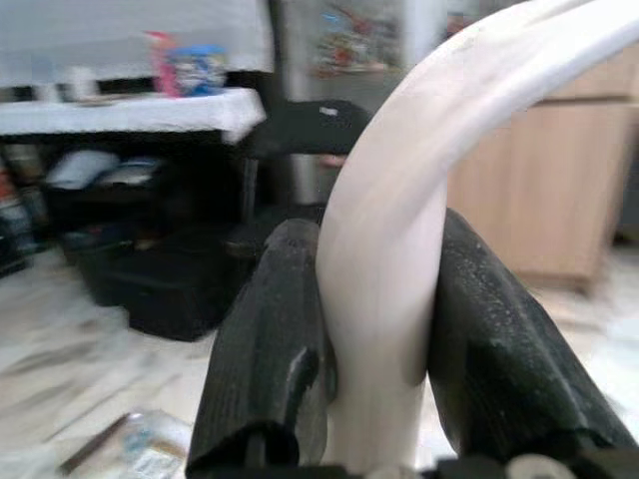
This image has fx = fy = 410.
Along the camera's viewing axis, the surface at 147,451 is 96.7 cm out.
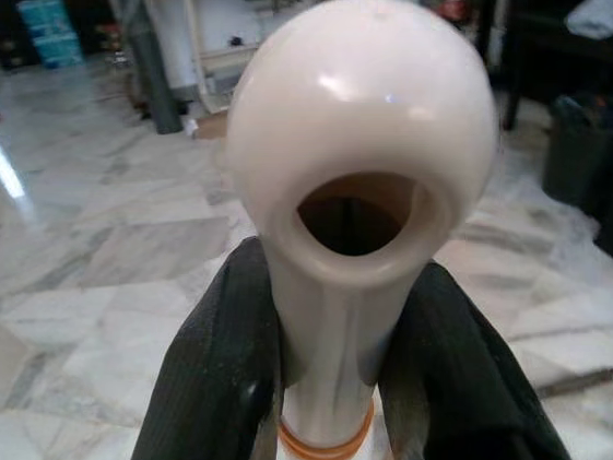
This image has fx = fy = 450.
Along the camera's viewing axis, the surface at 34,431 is 91.3 cm out.
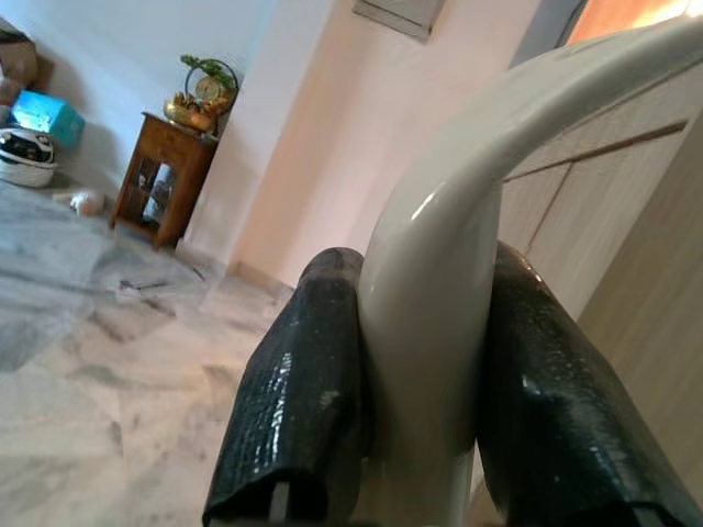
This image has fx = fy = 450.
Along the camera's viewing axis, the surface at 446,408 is 6.8 cm out.
